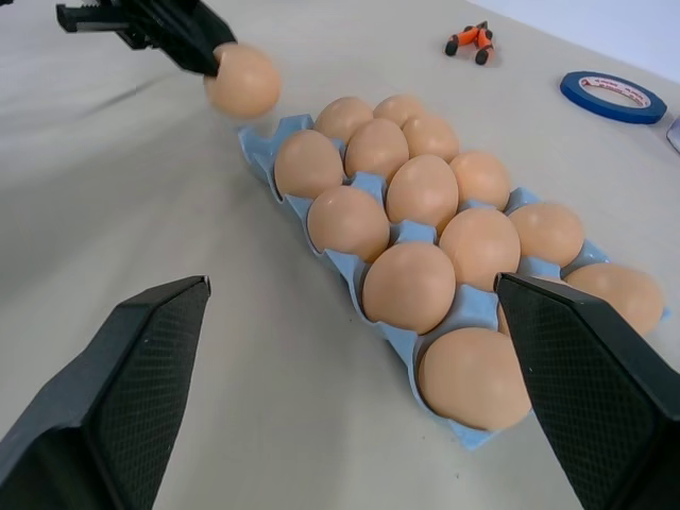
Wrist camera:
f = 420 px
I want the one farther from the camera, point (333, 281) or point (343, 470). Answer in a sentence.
Of the pair point (333, 281) and point (343, 470), the one farther out is point (333, 281).
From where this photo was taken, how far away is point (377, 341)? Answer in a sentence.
The camera's distance to point (377, 341) comes out to 20.7 cm.
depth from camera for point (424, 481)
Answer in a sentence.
Looking through the camera, point (424, 481) is about 16.1 cm away.
